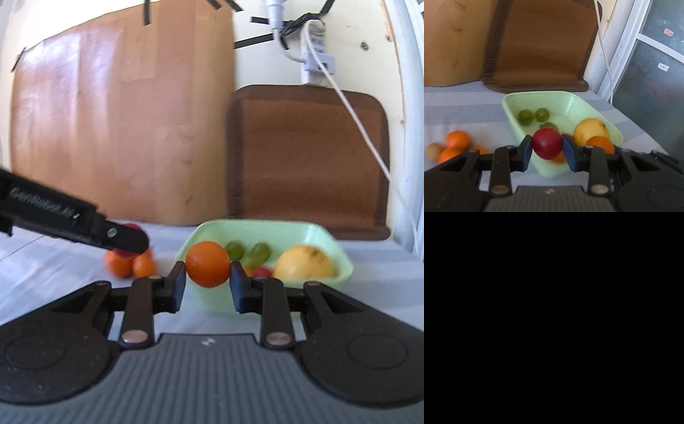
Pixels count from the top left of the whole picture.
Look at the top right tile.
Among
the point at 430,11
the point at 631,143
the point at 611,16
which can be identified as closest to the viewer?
the point at 430,11

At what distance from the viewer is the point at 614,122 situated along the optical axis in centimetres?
41.6

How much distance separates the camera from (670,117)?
44.3 cm

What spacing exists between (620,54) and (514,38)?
1.235ft

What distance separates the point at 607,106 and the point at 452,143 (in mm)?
435

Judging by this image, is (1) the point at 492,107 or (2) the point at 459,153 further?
(1) the point at 492,107

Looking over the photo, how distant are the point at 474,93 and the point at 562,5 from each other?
1.071 feet

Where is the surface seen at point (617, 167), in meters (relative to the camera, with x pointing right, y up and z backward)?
(0.038, -0.037, -0.091)

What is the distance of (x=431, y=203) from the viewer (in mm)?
41

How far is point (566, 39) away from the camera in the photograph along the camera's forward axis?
48.7cm

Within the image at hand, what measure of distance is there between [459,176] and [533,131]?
237 millimetres

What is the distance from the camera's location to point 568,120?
1.171 ft

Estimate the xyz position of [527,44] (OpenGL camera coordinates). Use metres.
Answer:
(-0.071, 0.165, -0.428)

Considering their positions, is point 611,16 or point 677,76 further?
point 611,16

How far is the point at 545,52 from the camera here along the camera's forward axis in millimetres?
476

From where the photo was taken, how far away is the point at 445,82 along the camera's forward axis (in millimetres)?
338

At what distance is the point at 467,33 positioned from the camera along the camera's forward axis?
31.6 cm
